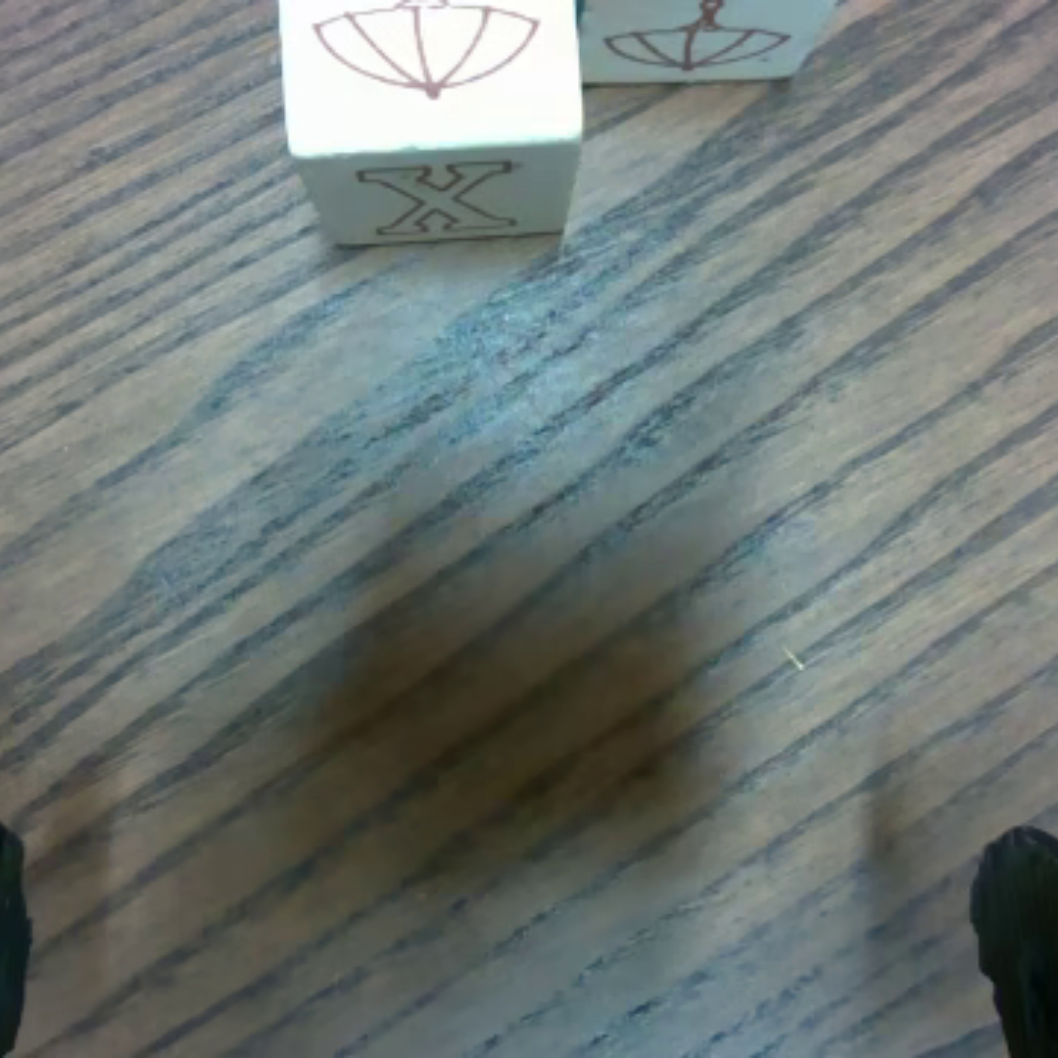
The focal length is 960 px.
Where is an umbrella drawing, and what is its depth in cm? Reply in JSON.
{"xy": [424, 48], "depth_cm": 9.4}
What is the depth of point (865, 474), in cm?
12.4
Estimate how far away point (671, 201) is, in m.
0.125
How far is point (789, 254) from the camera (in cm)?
12.5
